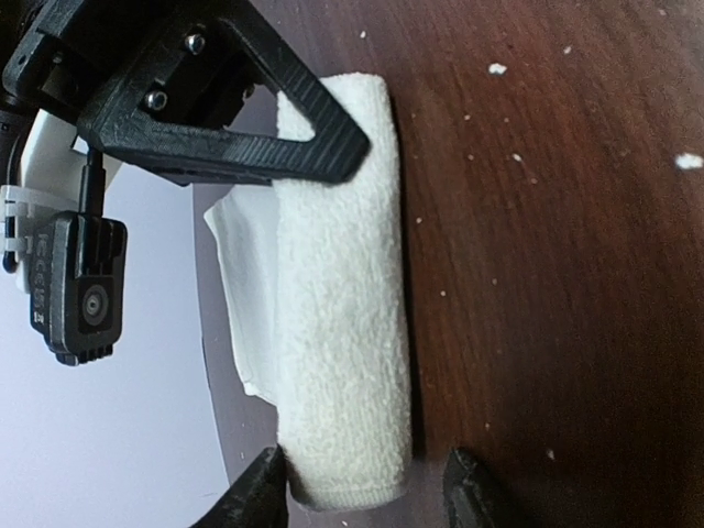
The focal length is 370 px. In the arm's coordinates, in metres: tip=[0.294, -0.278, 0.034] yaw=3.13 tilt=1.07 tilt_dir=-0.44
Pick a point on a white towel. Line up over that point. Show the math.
White towel: pixel (333, 369)
Where the gripper would land: (365, 466)
Error right in the picture ≈ -0.007 m
Error up in the picture ≈ 0.028 m
Picture right, in the arm's axes = (cos(yaw), sin(yaw)) = (cos(3.13), sin(3.13)) = (-1.000, 0.012)
Picture up, in the arm's axes = (-sin(yaw), cos(yaw)) = (-0.012, -1.000)
Move = error right * picture right + error up * picture up = -0.007 * (-1.000, 0.012) + 0.028 * (-0.012, -1.000) = (0.007, -0.028) m
New position = tip + move = (0.294, -0.278) + (0.007, -0.028) = (0.301, -0.306) m
Length of the move = sqrt(0.007^2 + (-0.028)^2) = 0.029 m
Already lined up (within 0.02 m)? 0.029 >= 0.02, so no
